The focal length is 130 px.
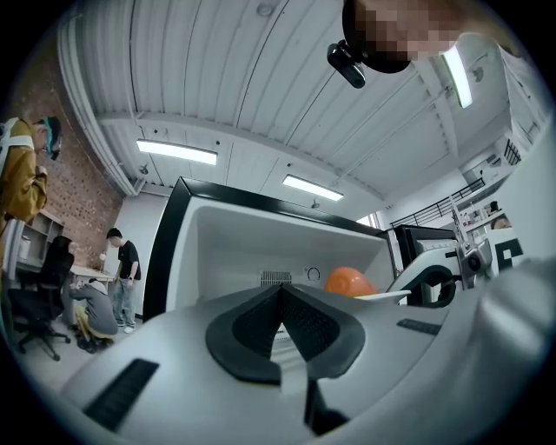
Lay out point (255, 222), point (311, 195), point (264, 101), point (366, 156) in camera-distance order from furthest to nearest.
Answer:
point (311, 195)
point (366, 156)
point (264, 101)
point (255, 222)

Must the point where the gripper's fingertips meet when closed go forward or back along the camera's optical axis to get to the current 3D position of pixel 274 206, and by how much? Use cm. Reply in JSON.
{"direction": "forward", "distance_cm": 4.3}

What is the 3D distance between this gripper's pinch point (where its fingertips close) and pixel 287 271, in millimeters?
240

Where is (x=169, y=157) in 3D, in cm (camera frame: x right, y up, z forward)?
(-188.2, 111.3, 174.3)

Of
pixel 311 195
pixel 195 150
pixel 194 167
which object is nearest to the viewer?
pixel 195 150

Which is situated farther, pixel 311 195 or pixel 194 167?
pixel 311 195

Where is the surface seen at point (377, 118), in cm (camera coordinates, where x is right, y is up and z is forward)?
(128.0, 134.6, 119.3)

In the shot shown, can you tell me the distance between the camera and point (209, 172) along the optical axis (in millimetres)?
2177

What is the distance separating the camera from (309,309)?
74 mm

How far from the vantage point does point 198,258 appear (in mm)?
147

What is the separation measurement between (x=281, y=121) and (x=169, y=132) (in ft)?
5.218

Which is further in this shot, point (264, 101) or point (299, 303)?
point (264, 101)

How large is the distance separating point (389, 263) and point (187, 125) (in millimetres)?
2030

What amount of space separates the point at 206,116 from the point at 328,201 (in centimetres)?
289.1

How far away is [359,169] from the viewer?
2049 mm

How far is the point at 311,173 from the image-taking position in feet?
7.260

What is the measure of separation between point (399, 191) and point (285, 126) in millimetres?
2912

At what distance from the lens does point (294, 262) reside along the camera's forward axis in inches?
13.83

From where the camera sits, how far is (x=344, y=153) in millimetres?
1787

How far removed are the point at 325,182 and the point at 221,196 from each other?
256.7 centimetres

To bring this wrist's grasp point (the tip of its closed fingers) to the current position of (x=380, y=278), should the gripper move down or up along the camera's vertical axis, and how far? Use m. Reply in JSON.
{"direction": "down", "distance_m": 0.075}

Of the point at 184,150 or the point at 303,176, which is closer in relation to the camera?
the point at 184,150

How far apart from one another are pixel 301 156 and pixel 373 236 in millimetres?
1804

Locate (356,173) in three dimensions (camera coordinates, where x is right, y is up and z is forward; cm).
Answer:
(144.4, 90.6, 215.0)

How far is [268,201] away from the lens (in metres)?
0.151

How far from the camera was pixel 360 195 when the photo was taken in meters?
2.687

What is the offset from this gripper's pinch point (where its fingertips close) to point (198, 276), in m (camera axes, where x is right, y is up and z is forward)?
(-0.119, -0.022, 0.047)
